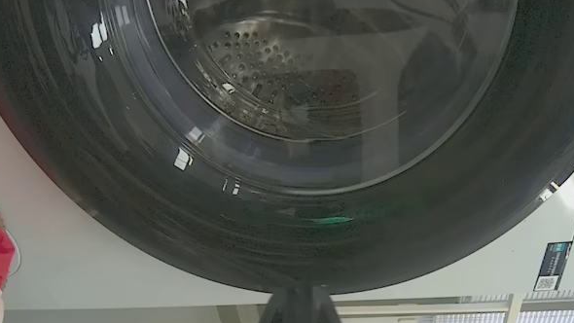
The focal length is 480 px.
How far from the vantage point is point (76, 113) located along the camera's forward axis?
0.37 meters

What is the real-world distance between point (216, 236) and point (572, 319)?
1.52 metres

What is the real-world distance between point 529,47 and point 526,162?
0.284ft

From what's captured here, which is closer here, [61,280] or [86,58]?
[86,58]

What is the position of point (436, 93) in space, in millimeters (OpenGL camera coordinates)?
(117, 52, -375)

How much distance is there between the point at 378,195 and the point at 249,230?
116 millimetres

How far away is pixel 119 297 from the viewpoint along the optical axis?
518 millimetres

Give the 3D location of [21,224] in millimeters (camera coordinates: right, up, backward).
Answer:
(-266, -63, -476)

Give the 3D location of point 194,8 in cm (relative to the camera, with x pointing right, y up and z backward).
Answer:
(-7.5, 12.3, -40.3)

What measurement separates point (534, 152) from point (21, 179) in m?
0.45

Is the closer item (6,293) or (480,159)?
(480,159)

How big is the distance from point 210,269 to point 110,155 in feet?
0.43

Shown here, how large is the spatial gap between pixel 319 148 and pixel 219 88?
0.10 m

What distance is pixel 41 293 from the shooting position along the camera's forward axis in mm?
526

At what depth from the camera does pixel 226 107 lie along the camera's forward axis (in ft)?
1.41

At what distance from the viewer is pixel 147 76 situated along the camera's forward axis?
41.2 cm

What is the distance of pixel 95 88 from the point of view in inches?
14.86

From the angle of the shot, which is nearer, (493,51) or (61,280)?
(493,51)

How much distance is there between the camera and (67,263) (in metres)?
0.50

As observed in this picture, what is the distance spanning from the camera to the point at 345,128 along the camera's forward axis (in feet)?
1.35

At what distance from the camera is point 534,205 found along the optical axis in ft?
1.22
